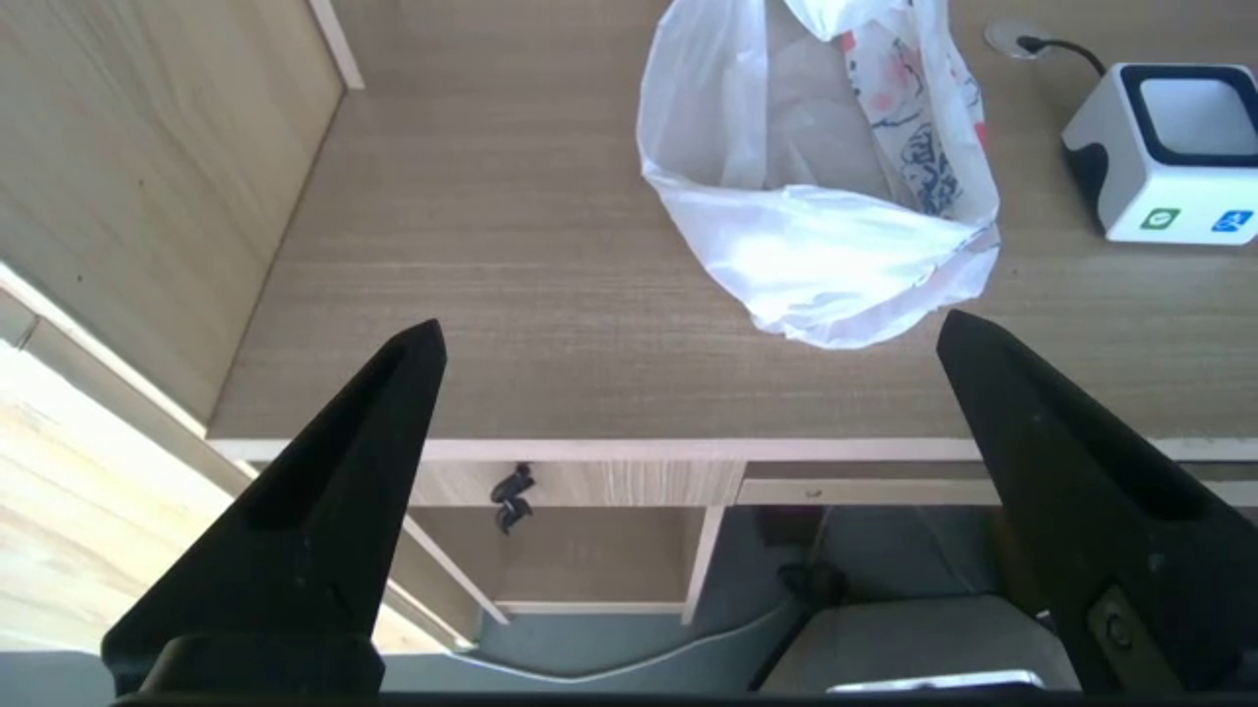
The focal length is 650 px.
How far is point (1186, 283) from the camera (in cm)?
42.4
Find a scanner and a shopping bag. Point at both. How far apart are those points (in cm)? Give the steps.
Scanner: at (1164, 146), depth ≈ 41.0 cm
Shopping bag: at (826, 197), depth ≈ 33.8 cm
Gap across the image ≈ 24.1 cm
Depth gap = 41.0 − 33.8 = 7.2 cm
Total distance = √(gap across the image² + depth gap²) = √(24.1² + 7.2²) = 25.2 cm
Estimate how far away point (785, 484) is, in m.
0.46
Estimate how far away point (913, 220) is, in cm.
34.3
